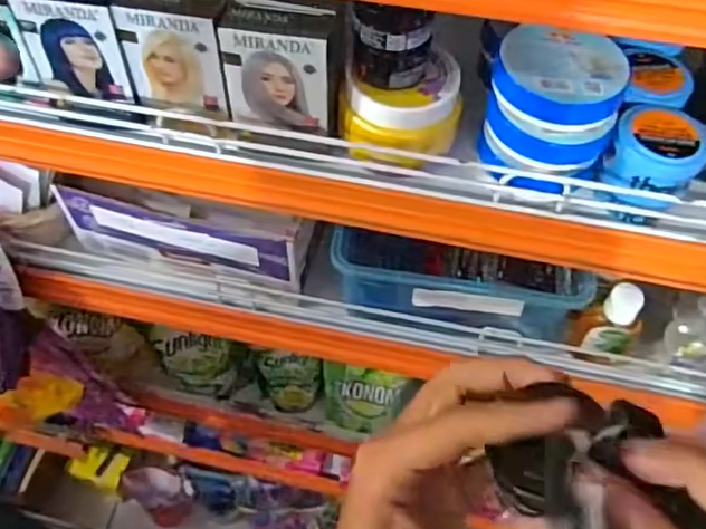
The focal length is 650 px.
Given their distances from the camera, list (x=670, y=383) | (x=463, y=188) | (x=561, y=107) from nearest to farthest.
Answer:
(x=561, y=107) → (x=463, y=188) → (x=670, y=383)

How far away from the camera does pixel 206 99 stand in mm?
427

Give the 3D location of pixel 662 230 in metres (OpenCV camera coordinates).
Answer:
(0.204, -0.027, 0.434)

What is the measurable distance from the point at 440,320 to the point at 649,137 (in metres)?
0.255

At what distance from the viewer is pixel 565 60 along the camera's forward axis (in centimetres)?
36.9

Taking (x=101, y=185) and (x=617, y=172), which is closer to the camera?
(x=617, y=172)

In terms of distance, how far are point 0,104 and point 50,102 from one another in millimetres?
50

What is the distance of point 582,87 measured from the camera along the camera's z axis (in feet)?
1.173

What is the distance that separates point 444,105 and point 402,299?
221mm

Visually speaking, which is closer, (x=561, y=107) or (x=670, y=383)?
(x=561, y=107)

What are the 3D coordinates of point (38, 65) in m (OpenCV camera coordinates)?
(-0.216, -0.139, 0.423)

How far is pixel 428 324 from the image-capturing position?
599 millimetres

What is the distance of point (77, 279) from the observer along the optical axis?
0.643 m

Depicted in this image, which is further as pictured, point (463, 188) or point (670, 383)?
point (670, 383)

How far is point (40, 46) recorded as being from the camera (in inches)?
16.13

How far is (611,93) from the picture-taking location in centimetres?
36.0

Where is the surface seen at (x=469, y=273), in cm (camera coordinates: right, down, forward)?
(9.7, 0.2, 54.9)

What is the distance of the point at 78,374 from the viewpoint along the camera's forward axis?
846 millimetres

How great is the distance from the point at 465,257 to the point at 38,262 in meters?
0.411

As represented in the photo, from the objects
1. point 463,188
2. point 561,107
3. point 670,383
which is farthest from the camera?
point 670,383

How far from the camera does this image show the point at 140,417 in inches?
43.02

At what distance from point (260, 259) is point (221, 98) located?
17.3cm

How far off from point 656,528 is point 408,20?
273 mm
